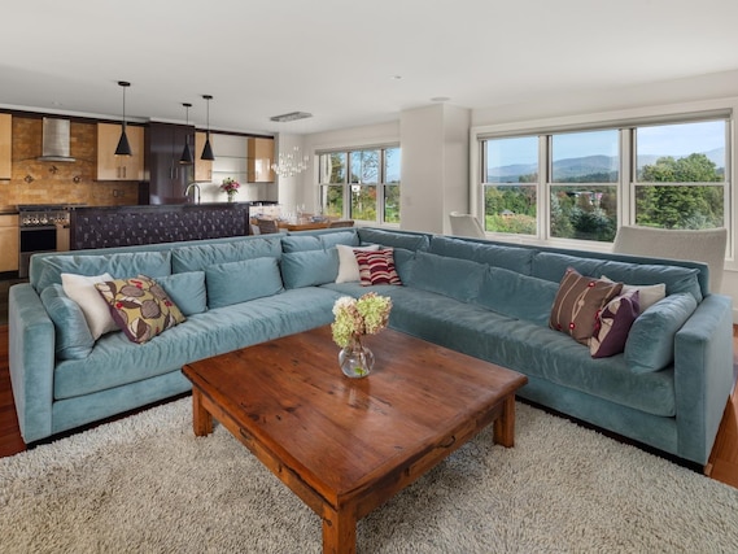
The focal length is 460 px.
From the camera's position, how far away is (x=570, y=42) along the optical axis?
376cm

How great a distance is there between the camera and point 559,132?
581 cm

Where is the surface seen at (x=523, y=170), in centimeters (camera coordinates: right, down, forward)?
(209, -144, 631)

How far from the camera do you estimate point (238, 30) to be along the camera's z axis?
350cm

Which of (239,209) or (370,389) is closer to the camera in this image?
(370,389)

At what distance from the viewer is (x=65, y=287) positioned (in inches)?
105

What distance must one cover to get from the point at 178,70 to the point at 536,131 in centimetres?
430

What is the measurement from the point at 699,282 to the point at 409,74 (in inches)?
129

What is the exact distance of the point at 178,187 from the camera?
7827 millimetres

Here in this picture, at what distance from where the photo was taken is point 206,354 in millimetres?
2852

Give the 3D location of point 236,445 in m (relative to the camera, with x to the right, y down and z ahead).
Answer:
(-0.66, 0.84, 2.26)

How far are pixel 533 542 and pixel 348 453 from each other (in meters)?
0.78

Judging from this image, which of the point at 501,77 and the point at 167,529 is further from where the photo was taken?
the point at 501,77

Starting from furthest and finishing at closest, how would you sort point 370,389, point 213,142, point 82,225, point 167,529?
point 213,142
point 82,225
point 370,389
point 167,529

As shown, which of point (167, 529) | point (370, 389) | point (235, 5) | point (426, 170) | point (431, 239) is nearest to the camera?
point (167, 529)

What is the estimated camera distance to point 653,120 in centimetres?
505

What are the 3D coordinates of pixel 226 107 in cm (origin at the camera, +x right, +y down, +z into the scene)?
(-207, -247, 660)

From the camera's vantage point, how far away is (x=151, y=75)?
4.85 m

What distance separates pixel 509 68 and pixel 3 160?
690cm

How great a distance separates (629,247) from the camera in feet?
13.0

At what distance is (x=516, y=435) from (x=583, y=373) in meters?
0.48

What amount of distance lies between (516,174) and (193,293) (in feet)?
15.7

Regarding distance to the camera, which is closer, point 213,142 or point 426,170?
point 426,170
